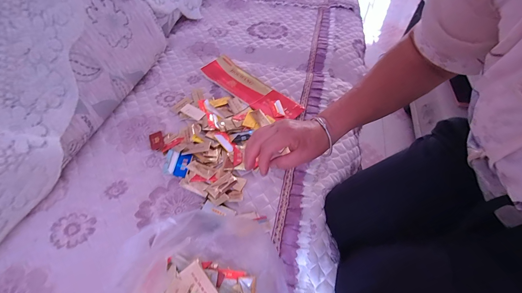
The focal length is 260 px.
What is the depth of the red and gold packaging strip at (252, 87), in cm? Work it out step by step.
Opposite edges: (210, 62), (295, 118)
Real span ≈ 24.6 cm
Span in pixels = sqrt((295 - 210)^2 + (118 - 62)^2) = 102 px
Depth = focal length * real span / span in pixels = 260 * 24.6 / 102 = 62.7 cm
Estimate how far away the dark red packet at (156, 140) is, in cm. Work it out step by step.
Opposite edges: (158, 131), (158, 150)
Real span ≈ 3.8 cm
Span in pixels = 150 - 131 = 19 px
Depth = focal length * real span / span in pixels = 260 * 3.8 / 19 = 52.0 cm
